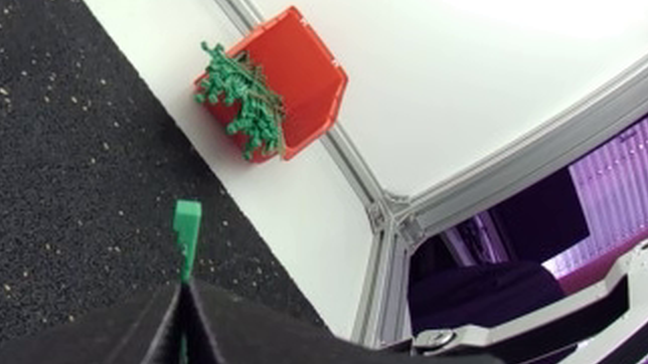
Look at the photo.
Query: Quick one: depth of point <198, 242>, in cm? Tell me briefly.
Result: From the lens, point <198, 242> is about 41.5 cm away.
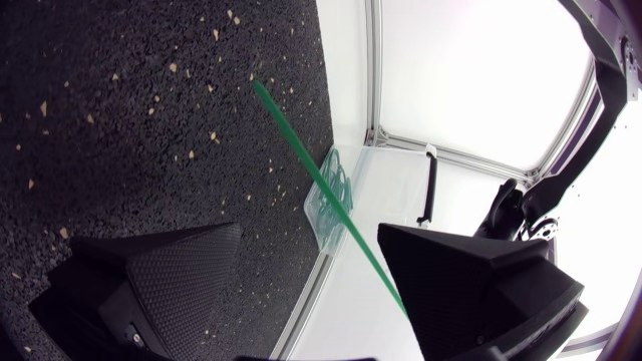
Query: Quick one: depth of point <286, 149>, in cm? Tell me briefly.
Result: From the lens, point <286, 149> is about 25.0 cm away.
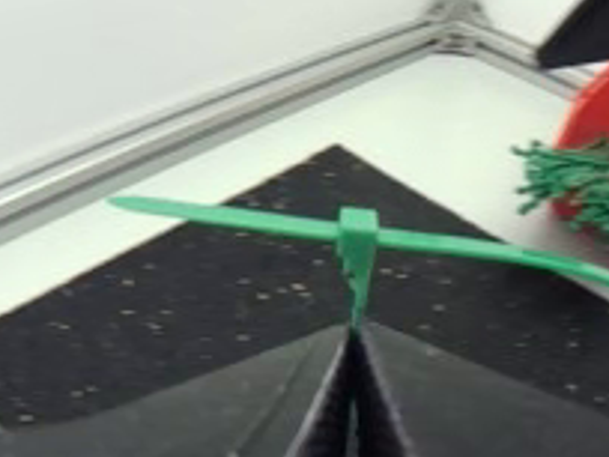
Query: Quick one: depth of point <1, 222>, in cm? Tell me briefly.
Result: From the lens, point <1, 222> is about 51.0 cm away.
